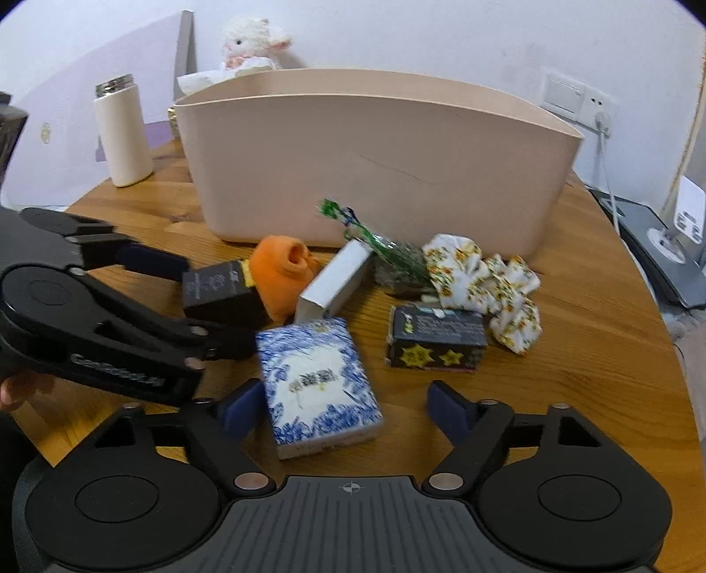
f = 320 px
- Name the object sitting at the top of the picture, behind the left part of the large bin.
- A white plush toy.
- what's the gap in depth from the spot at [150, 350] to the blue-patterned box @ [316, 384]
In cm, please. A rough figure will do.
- ~4 centimeters
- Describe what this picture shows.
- Black robot grippers are at a wooden table holding several small boxes, a crumpled orange item, a floral piece of fabric and a large beige bin, with a white bottle and a plush toy near the wall.
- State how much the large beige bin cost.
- Can't tell from the photo.
